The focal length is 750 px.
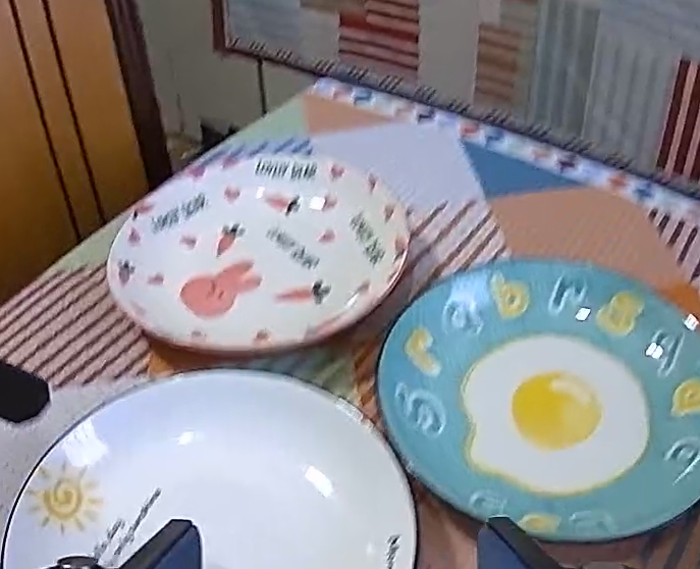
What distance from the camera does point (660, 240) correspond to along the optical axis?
52.3 cm

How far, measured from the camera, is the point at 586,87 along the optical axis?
1292 millimetres

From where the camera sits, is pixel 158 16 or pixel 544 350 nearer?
pixel 544 350

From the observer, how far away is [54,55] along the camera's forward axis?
0.662m

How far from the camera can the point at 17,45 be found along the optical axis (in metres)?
0.636

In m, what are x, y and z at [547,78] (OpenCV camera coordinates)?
(0.361, -0.384, 1.333)

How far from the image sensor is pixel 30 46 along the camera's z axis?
2.113ft

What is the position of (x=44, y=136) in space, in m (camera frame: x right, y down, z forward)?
(-0.292, -0.148, 0.684)

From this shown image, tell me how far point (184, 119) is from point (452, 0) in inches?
37.61

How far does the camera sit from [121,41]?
696mm

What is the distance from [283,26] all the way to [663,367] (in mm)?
1412

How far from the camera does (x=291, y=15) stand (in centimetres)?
160.4

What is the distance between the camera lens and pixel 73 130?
0.702 m

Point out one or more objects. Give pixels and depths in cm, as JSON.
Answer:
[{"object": "teal fried-egg plate", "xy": [556, 402], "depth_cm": 40.9}, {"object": "white sun plate", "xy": [246, 525], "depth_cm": 34.3}, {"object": "rabbit-and-carrot plate", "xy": [261, 269], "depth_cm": 50.4}]

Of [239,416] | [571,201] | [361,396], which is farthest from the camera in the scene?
[571,201]

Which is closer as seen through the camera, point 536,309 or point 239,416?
point 239,416

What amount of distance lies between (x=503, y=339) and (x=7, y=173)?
0.492 meters

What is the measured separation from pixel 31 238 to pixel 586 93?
3.248 ft
